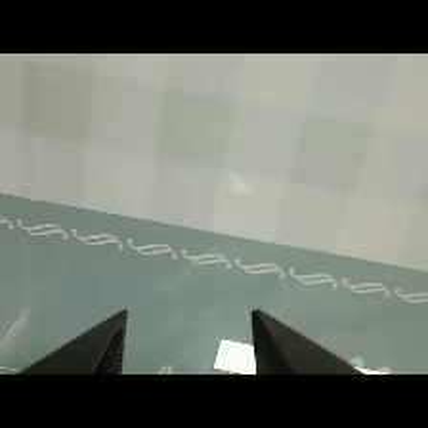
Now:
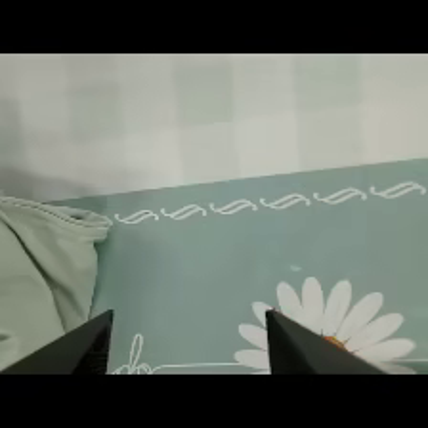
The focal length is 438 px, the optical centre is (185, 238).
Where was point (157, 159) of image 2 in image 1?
[246, 208]
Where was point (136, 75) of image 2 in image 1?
[255, 109]
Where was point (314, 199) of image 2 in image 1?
[388, 293]
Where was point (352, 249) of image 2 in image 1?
[402, 343]
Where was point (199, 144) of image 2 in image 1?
[298, 207]
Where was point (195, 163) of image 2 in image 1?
[286, 225]
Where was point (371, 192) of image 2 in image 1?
out of view
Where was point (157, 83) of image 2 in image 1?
[277, 127]
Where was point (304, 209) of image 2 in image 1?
[375, 298]
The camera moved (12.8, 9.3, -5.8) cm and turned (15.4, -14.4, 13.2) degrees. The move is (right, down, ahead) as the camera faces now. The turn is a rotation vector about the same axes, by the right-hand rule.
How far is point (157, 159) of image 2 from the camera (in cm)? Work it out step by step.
Match in image 1: (246, 208)
Lens distortion: small
Without the rotation = (246, 208) rotated by (-15.4, 14.4, -13.2) degrees = (371, 301)
Disparity in x = 371 − 157 = 214 px
Pixels from centre = 371 − 185 = 186 px
Depth = (focal length × move right − pixels from centre × move ahead) ÷ disparity = (438 × 12.8 − 186 × (-5.8)) ÷ 214 = (5606.4 − (-1078.8)) ÷ 214 = 6685.2 ÷ 214 = 31.2 cm
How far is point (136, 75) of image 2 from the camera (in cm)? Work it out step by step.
Match in image 1: (255, 109)
Lens distortion: small
Without the rotation = (255, 109) rotated by (-15.4, 14.4, -13.2) degrees = (349, 200)
Disparity in x = 349 − 136 = 213 px
Pixels from centre = 349 − 185 = 164 px
Depth = (focal length × move right − pixels from centre × move ahead) ÷ disparity = (438 × 12.8 − 164 × (-5.8)) ÷ 213 = (5606.4 − (-951.2)) ÷ 213 = 6557.6 ÷ 213 = 30.8 cm
